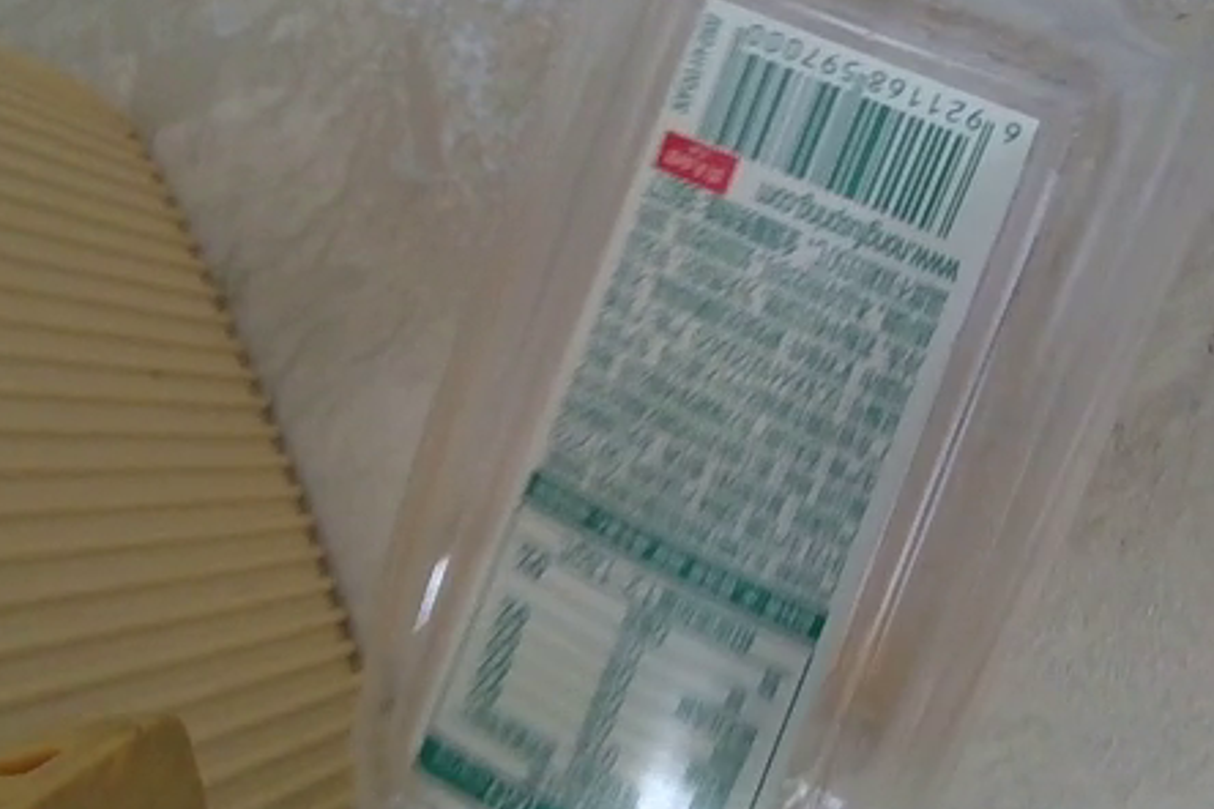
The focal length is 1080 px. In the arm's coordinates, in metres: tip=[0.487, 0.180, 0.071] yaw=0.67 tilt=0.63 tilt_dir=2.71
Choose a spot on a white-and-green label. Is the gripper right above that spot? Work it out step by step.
White-and-green label: pixel (821, 200)
Where the gripper would land: (739, 766)
Gap right in the image: about 0.013 m
Gap up in the image: about 0.045 m
Image right, in the arm's axes = (cos(yaw), sin(yaw)) = (cos(0.67), sin(0.67)) = (0.784, 0.621)
Image up, in the arm's axes = (-sin(yaw), cos(yaw)) = (-0.621, 0.784)
Move = gap right * image right + gap up * image up = 0.013 * (0.784, 0.621) + 0.045 * (-0.621, 0.784) = (-0.018, 0.043) m
Goal = tip + move = (0.487, 0.180) + (-0.018, 0.043) = (0.469, 0.223) m
Distance to move = sqrt((-0.018)^2 + 0.043^2) = 0.047 m
Lined up (within 0.02 m)? 0.047 >= 0.02, so no
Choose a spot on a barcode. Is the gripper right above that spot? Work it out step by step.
Barcode: pixel (813, 127)
Where the gripper would land: (739, 766)
Gap right in the image: about 0.012 m
Gap up in the image: about 0.051 m
Image right, in the arm's axes = (cos(yaw), sin(yaw)) = (cos(0.67), sin(0.67)) = (0.784, 0.621)
Image up, in the arm's axes = (-sin(yaw), cos(yaw)) = (-0.621, 0.784)
Move = gap right * image right + gap up * image up = 0.012 * (0.784, 0.621) + 0.051 * (-0.621, 0.784) = (-0.022, 0.047) m
Goal = tip + move = (0.487, 0.180) + (-0.022, 0.047) = (0.465, 0.227) m
Distance to move = sqrt((-0.022)^2 + 0.047^2) = 0.052 m
Lined up (within 0.02 m)? 0.052 >= 0.02, so no
